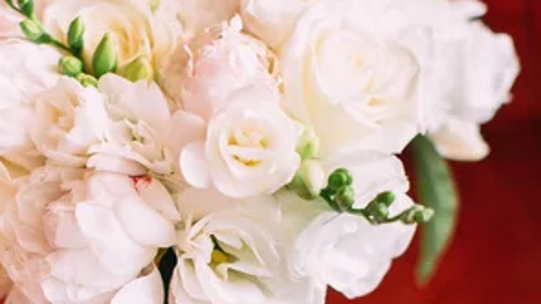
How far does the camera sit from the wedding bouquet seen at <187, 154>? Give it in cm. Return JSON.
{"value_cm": 66.4}
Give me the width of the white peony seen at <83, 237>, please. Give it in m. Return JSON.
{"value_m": 0.066}
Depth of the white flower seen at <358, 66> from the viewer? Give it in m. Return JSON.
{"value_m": 0.693}
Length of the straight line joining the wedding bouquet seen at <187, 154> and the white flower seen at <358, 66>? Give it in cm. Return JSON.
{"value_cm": 8.0}
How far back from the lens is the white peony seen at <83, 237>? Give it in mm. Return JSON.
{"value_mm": 664}
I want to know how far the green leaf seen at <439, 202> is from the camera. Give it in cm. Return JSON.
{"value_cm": 78.8}
